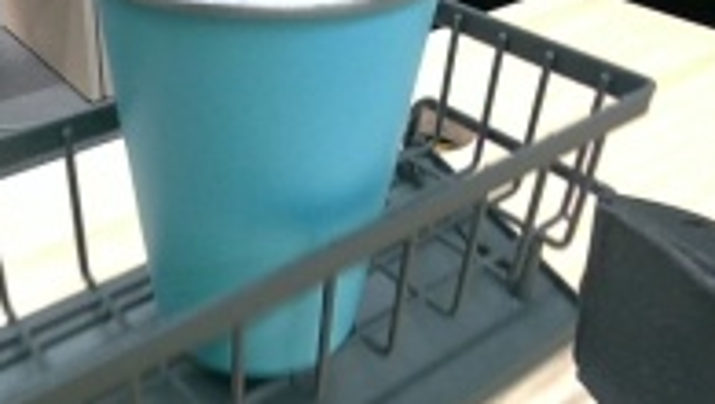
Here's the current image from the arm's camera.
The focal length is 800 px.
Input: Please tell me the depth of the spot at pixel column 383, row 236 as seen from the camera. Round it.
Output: 0.19 m from the camera.
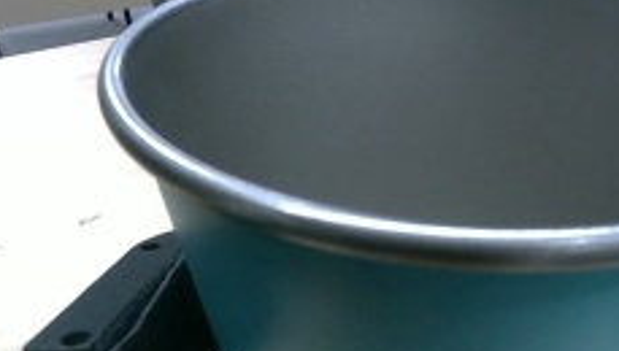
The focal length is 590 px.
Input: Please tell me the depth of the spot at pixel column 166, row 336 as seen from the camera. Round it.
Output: 0.08 m from the camera.
